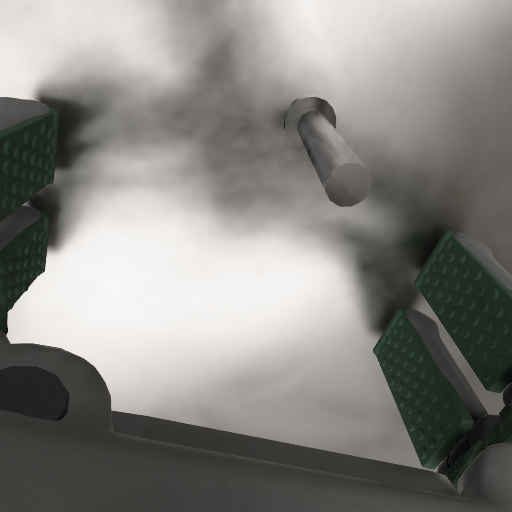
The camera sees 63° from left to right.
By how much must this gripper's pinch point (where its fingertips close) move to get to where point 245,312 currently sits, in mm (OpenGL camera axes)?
(0, -22, -19)

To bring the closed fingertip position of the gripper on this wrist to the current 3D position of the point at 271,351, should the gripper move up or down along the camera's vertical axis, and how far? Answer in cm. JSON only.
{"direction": "down", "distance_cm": 3.8}

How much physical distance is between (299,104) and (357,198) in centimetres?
4.7

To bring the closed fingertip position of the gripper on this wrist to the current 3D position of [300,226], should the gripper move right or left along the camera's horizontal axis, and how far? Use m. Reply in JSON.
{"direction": "right", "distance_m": 0.018}

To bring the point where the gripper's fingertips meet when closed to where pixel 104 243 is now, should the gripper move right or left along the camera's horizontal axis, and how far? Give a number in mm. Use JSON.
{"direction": "left", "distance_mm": 44}

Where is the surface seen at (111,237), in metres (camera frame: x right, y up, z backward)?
(-0.045, 0.006, -0.132)

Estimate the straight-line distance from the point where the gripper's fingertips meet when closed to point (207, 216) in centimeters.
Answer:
1.5

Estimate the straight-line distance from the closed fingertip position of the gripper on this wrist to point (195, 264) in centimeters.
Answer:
1.8

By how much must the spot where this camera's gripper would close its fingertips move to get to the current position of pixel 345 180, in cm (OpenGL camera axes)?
(1.9, 1.1, 5.7)

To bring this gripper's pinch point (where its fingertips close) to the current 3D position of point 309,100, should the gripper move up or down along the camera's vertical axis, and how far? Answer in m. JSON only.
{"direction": "up", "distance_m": 0.038}

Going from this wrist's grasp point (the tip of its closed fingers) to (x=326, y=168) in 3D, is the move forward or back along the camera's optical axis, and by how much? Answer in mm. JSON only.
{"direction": "back", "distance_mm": 55}

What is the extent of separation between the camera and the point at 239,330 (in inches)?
5.97

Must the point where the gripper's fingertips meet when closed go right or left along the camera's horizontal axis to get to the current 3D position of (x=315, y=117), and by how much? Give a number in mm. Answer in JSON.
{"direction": "right", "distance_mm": 19}

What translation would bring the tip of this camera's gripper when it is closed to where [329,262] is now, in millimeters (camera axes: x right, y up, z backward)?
(28, -4, -9)

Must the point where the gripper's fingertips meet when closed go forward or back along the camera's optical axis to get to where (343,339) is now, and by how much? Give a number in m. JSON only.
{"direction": "forward", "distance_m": 0.026}

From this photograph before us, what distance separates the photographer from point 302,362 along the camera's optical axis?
0.160 metres

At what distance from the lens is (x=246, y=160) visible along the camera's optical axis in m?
0.121

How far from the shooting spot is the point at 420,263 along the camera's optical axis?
0.139 metres
